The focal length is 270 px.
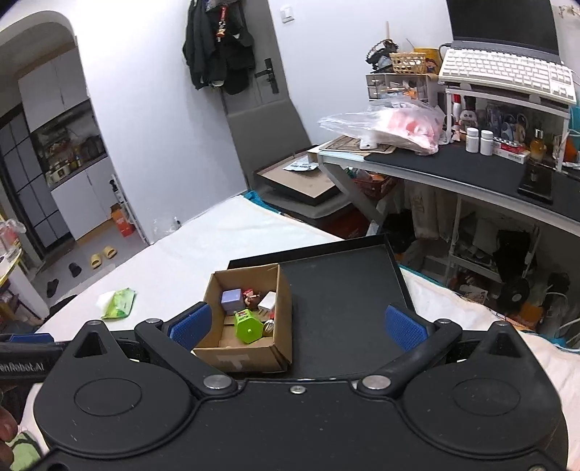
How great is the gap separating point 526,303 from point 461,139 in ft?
1.807

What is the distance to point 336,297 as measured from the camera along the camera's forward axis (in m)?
0.563

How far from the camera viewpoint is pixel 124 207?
196.0 centimetres

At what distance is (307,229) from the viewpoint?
79.6 centimetres

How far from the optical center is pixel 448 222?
79.3 cm

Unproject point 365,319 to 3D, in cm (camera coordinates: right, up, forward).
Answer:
(13.2, -15.8, 50.2)

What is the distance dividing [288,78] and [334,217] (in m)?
0.802

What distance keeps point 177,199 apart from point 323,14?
1.524 meters

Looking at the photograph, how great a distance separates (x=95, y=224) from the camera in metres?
2.374

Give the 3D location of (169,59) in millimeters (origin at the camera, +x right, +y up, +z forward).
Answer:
(-875, 1213, 1384)

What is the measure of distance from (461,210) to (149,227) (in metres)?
1.865

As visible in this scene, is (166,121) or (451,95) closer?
(451,95)

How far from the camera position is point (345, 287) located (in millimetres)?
580

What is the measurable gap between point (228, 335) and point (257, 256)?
0.226m

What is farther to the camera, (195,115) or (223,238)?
(195,115)

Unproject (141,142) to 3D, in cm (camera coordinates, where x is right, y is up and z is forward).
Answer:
(-104.5, 64.0, 150.7)

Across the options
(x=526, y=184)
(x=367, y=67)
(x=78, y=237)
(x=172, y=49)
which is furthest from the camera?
(x=78, y=237)

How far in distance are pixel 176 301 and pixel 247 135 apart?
0.794 metres

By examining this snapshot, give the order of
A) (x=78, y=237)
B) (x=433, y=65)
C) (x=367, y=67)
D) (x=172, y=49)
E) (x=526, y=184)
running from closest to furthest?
(x=526, y=184) < (x=433, y=65) < (x=367, y=67) < (x=172, y=49) < (x=78, y=237)

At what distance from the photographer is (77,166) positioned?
7.239 ft

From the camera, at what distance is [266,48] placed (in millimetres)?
1179

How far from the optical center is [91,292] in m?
0.763

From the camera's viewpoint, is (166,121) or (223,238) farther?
(166,121)
